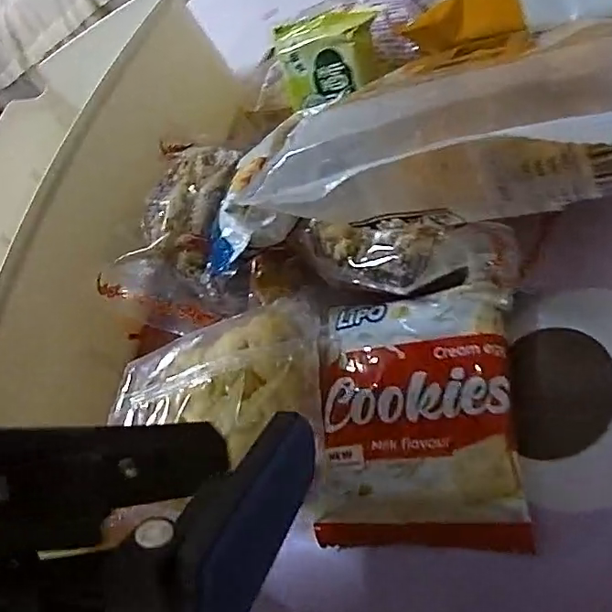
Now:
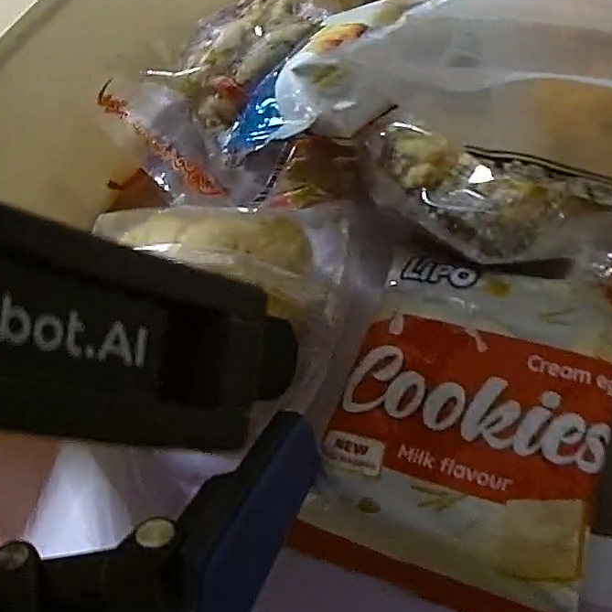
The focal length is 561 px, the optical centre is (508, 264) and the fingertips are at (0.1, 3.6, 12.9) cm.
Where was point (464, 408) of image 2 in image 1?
[403, 400]
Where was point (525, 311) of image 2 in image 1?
[423, 320]
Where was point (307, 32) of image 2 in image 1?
[229, 174]
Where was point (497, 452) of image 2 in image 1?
[434, 422]
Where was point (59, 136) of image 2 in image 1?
[77, 324]
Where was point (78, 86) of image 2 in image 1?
[76, 287]
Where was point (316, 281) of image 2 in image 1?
[296, 350]
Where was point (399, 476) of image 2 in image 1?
[377, 462]
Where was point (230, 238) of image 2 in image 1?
[241, 340]
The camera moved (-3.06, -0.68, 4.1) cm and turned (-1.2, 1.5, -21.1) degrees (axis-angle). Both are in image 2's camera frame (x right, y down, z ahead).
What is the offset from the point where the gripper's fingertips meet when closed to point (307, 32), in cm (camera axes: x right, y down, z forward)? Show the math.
In image 1: (229, 174)
Lens distortion: too large to triangulate
Depth by eye ~ 16.1 cm
Right of the camera ~ -6.5 cm
Down from the camera ~ -7.5 cm
Offset = (right, down, depth) - fingertips = (-6.5, -7.5, 16.1) - (0.1, 3.6, 12.9) = (-6.6, -11.1, 3.2) cm
Between the fingers? no
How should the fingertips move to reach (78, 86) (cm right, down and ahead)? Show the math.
In image 1: (76, 287)
Lens distortion: too large to triangulate
Depth by eye ~ 14.5 cm
Right of the camera ~ -15.0 cm
Down from the camera ~ -6.2 cm
Offset = (right, down, depth) - fingertips = (-15.0, -6.2, 14.5) - (0.1, 3.6, 12.9) = (-15.1, -9.8, 1.6) cm
Between the fingers? no
